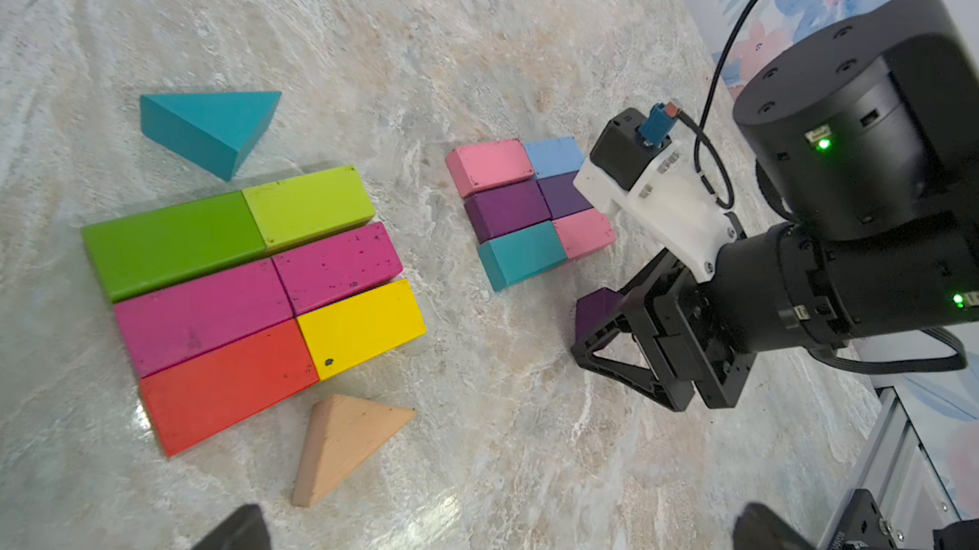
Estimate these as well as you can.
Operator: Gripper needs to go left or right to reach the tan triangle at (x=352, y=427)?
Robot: Left!
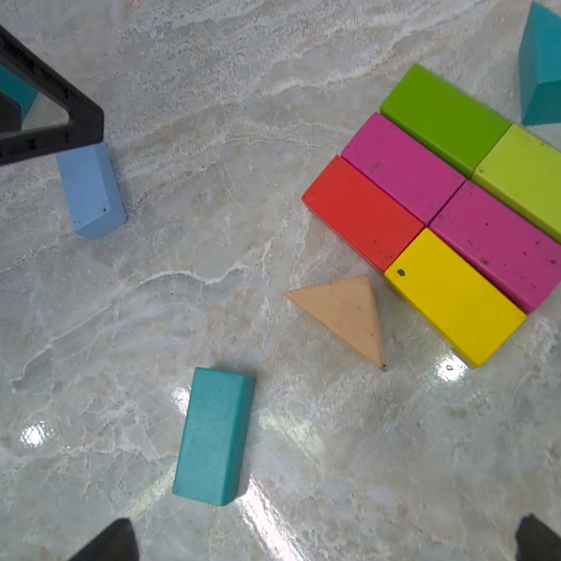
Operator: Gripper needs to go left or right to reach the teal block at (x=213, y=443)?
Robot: Left!
